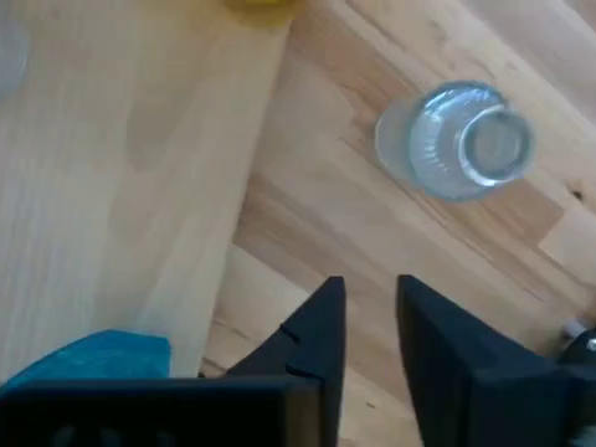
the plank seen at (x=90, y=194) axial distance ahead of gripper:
12.9 cm
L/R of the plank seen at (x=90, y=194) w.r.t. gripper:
left
